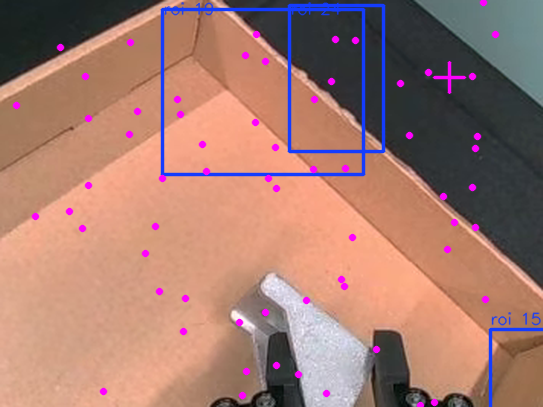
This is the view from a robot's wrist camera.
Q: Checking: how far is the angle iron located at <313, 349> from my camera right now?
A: It's roughly 0.160 meters from the lens.
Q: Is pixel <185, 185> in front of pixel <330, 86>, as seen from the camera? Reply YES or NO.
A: YES
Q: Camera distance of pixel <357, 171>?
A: About 0.242 meters from the camera.
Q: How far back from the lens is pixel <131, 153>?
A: Roughly 0.240 meters from the viewpoint.
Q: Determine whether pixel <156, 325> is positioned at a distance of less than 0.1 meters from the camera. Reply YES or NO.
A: NO
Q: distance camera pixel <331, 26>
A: I'd estimate 0.304 meters.
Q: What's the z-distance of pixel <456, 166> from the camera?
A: Somewhere near 0.285 meters.
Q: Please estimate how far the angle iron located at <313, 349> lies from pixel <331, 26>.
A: 0.194 meters or so.
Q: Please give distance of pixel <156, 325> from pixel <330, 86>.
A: ~0.141 meters
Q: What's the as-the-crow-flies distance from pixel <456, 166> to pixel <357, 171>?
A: About 0.069 meters apart.
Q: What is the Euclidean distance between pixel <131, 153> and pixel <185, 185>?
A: Somewhere around 0.025 meters.
